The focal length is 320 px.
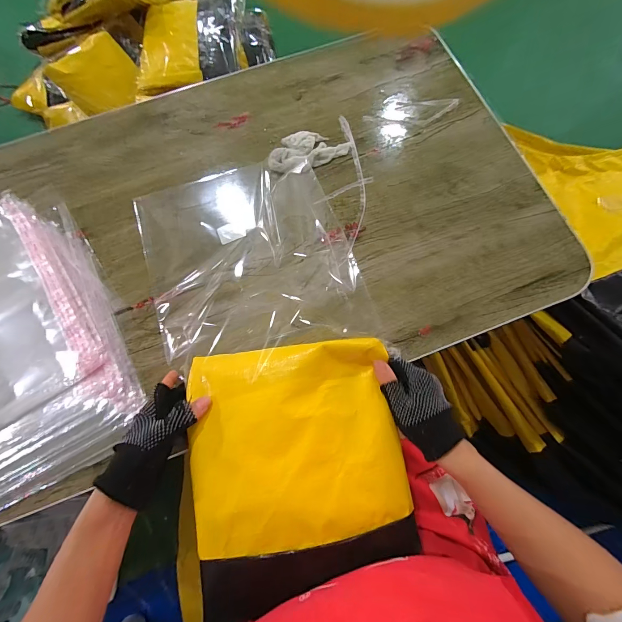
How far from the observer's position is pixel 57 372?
433 millimetres

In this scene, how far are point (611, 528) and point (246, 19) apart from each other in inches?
64.16

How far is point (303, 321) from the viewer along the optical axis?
17.78 inches

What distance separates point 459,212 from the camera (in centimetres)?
49.4

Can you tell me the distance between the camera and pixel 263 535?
31.0cm

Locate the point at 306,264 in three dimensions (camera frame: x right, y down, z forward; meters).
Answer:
(-0.007, -0.070, 0.473)

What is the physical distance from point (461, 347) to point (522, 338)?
0.406 ft

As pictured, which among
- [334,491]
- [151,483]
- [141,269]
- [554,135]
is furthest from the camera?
[554,135]

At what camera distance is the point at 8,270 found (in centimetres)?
47.7

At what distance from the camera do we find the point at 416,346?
0.443 meters

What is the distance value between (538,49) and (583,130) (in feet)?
1.375

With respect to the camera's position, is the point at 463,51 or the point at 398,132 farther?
the point at 463,51

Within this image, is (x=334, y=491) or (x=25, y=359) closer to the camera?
(x=334, y=491)

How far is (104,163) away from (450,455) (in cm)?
67.5

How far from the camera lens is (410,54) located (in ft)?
1.920

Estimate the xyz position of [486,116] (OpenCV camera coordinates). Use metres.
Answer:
(0.302, -0.336, 0.546)

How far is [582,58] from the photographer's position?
1.247 meters

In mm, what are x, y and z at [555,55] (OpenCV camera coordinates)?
(1017, -1060, 1313)

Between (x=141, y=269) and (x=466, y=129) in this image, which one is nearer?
(x=141, y=269)

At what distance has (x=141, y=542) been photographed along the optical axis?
78.3 cm

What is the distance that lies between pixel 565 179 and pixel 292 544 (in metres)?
1.156

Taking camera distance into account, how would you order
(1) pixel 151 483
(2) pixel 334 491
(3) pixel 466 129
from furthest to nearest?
(1) pixel 151 483
(3) pixel 466 129
(2) pixel 334 491

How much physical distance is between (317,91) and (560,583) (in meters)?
0.734
